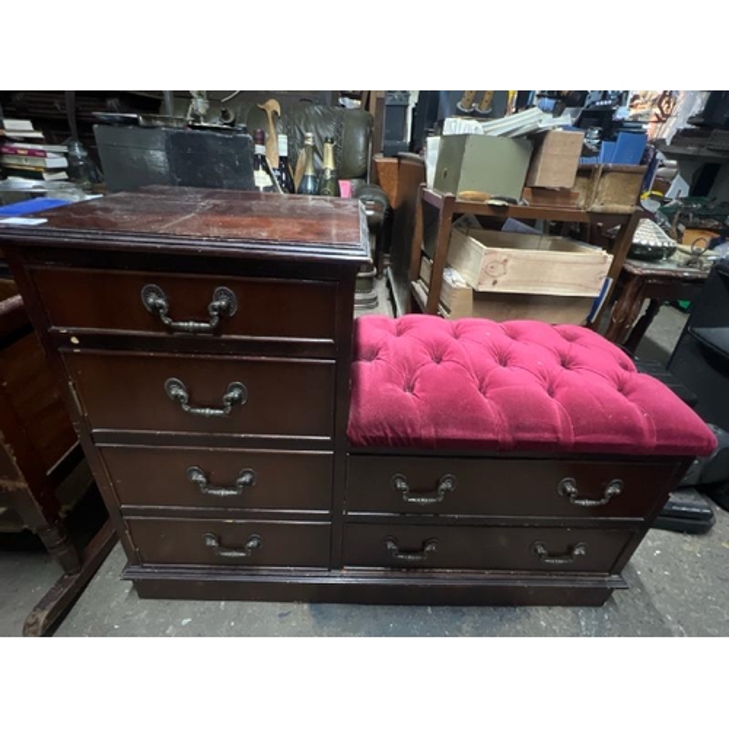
Prompt: In terms of depth, which comes first from the camera: the top drawer at (x=185, y=303) or the button-tufted cushion at (x=509, y=391)?
Response: The top drawer.

Prompt: Which is more close to camera, the cardboard packaging at (x=481, y=165) or the drawer front at (x=505, y=487)?
Response: The drawer front.

Prompt: Quick one: the drawer front at (x=505, y=487) or the top drawer at (x=185, y=303), which is bigger?
Response: The drawer front.

Prompt: wondering how long the button-tufted cushion at (x=509, y=391) is
Round it. Say it as you would aloud.
Response: Fifty-three centimetres.

